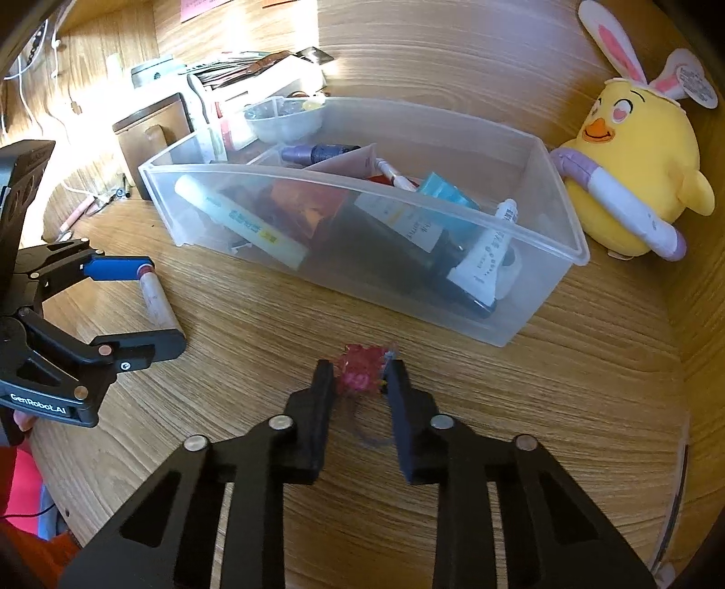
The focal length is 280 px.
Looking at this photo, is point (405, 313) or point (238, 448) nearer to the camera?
point (238, 448)

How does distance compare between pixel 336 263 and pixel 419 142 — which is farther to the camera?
pixel 419 142

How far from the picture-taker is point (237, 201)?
13.2cm

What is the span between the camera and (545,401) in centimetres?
11.5

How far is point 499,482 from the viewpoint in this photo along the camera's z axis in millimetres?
61

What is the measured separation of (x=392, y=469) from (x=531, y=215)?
0.17m

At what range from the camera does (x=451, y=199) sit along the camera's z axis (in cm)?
13.2

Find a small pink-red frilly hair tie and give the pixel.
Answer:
[360, 369]

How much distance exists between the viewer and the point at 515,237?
8.4 cm

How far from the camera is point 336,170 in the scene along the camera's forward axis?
209 millimetres

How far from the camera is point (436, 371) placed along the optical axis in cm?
13.1

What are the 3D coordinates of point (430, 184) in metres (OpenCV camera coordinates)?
(0.039, -0.063, 0.139)

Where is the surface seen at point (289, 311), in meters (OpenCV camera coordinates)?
(-0.038, 0.006, 0.155)

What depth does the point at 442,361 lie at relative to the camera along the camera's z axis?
134 mm

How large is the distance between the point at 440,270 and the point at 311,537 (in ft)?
0.41

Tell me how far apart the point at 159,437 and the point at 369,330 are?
0.13 m

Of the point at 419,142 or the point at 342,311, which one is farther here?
the point at 419,142

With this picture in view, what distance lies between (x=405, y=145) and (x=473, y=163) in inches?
2.46
